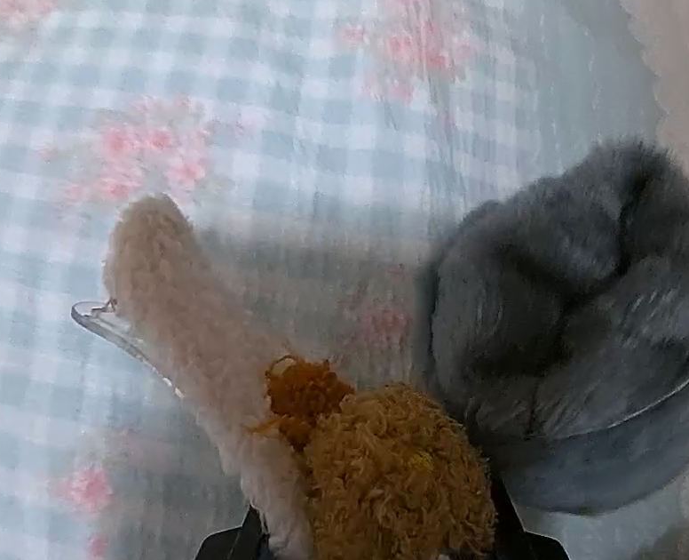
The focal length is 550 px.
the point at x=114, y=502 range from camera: 5.5 in.
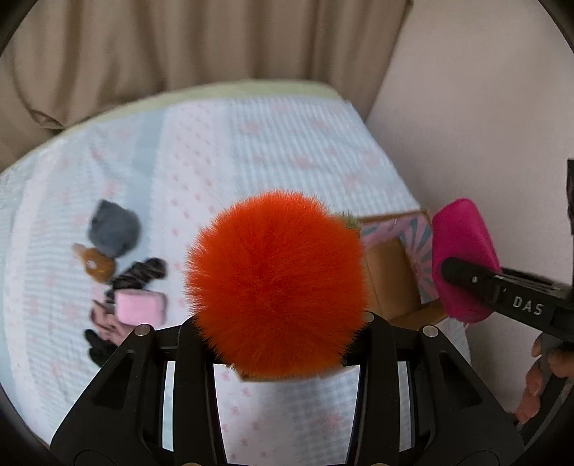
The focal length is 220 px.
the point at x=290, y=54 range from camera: 24.5 in.
